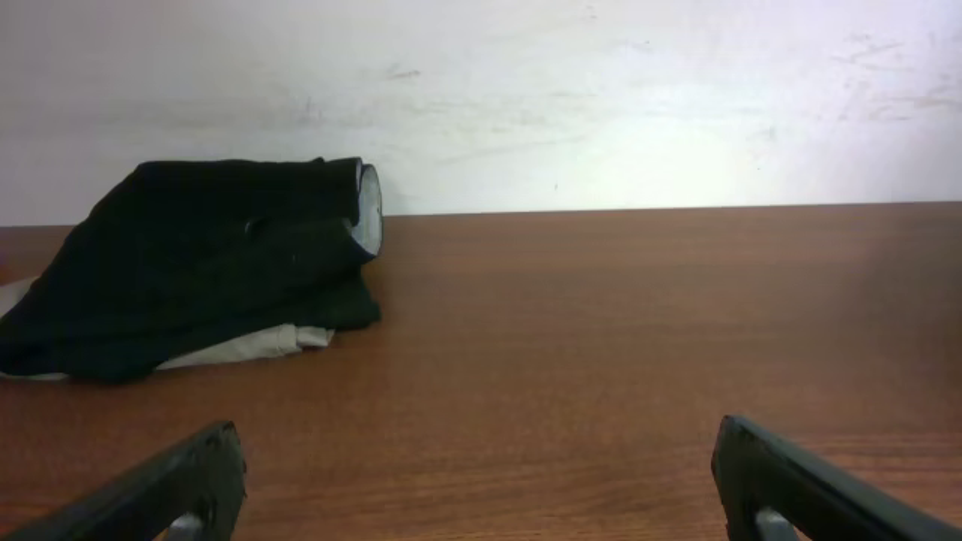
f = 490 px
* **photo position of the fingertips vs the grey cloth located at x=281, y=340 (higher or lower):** lower
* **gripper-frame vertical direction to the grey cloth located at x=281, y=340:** down
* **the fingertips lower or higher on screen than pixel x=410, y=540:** higher
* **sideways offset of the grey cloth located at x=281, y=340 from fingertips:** 0.151 m left
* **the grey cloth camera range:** 0.366 m
